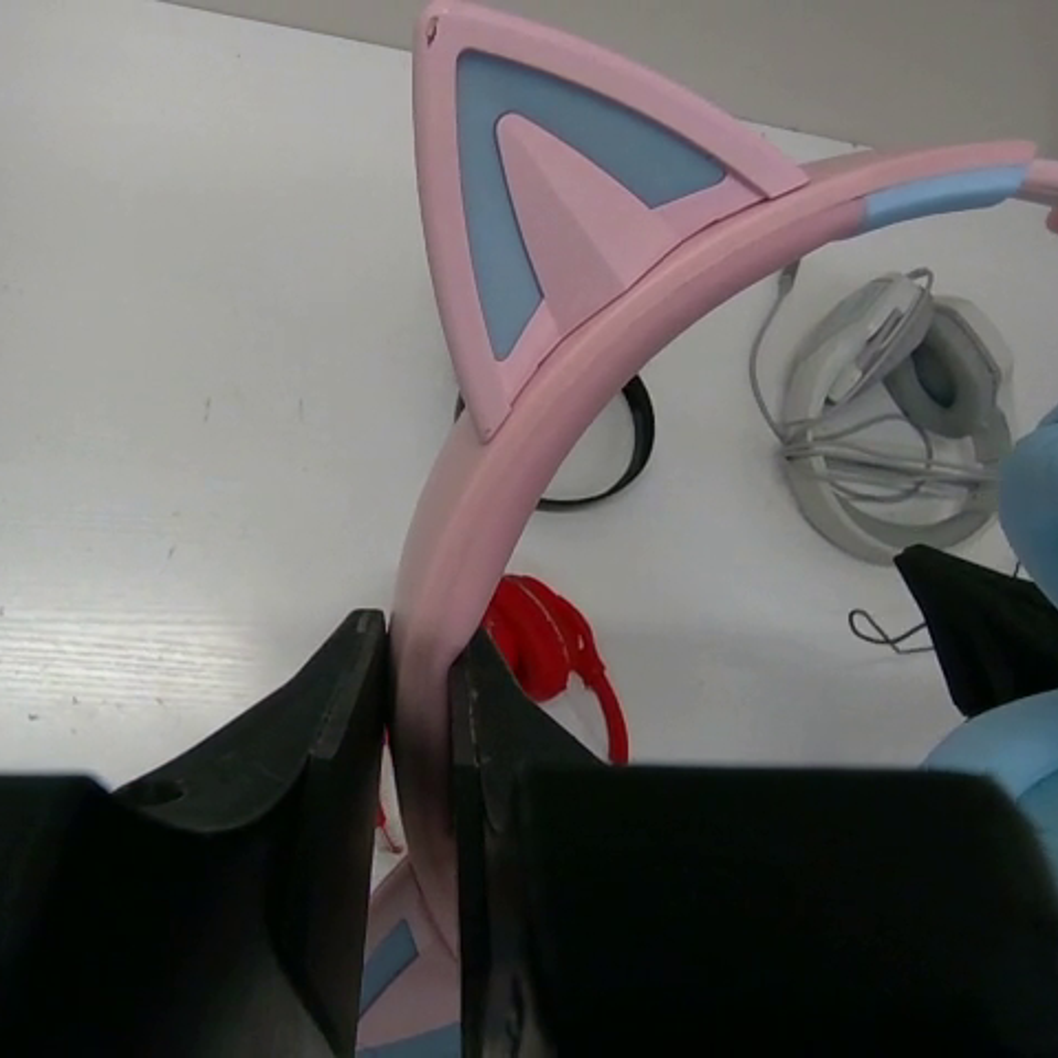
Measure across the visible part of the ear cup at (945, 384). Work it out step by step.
True span ≈ 9.3 cm
Opposite edges: (919, 427), (978, 334)
Span in pixels = √((978 - 919)² + (427 - 334)²) = 110 px
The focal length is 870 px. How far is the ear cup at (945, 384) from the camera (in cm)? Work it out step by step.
Distance from the camera = focal length · true span / span in pixels = 870 · 9.3 / 110 = 73.6 cm
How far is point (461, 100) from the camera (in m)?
0.10
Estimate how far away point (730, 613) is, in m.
0.67
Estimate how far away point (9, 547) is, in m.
0.55
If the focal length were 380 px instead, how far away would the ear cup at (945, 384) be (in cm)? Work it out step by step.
Distance from the camera = focal length · true span / span in pixels = 380 · 9.3 / 110 = 32.1 cm
